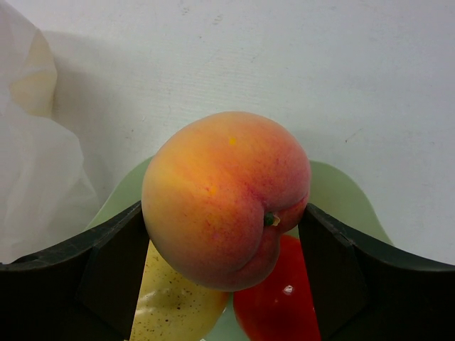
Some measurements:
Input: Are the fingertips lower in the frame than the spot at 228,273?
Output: No.
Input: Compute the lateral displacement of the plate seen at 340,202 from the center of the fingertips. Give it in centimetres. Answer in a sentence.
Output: Measured sideways from the fingers, the position of the plate seen at 340,202 is 7.6cm right.
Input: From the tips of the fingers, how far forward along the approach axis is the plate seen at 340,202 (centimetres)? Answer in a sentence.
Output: Only counting the approach direction, the plate seen at 340,202 is forward of the fingertip plane by 2.3cm.
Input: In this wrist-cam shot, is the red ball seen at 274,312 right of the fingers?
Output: yes
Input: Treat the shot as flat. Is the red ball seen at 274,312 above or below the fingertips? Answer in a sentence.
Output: In the shot, the red ball seen at 274,312 is below the fingertips.
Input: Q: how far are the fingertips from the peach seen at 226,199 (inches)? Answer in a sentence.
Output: The peach seen at 226,199 is located 2.0in from the end effector's fingertips.
